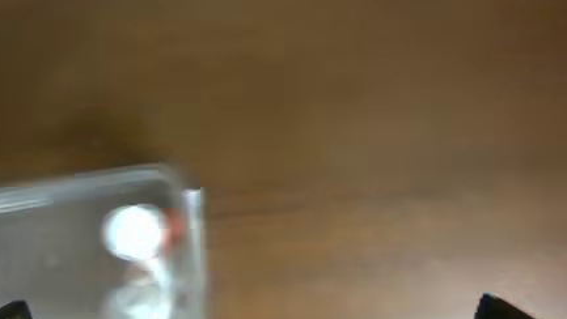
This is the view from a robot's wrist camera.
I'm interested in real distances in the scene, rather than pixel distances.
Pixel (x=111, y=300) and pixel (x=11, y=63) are 26.1 cm apart.
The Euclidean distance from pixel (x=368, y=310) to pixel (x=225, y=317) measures 13.3 cm.
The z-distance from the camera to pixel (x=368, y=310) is 40.1 cm.
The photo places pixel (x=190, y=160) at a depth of 40.6 cm.
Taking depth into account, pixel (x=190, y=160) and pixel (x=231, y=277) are 11.9 cm apart.
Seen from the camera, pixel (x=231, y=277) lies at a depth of 39.8 cm.
